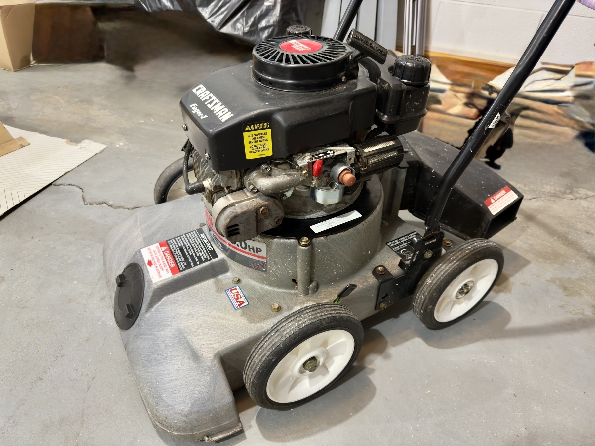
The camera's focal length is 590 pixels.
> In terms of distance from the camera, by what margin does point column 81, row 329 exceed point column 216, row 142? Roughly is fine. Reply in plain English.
12 in, approximately.
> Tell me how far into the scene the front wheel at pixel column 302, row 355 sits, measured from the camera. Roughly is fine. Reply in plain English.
I'd say 36 in.
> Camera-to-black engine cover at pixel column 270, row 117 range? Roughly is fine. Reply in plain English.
I'd say 32 in.
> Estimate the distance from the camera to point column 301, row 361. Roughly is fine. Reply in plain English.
36 in from the camera.
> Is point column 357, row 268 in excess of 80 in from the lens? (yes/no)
No
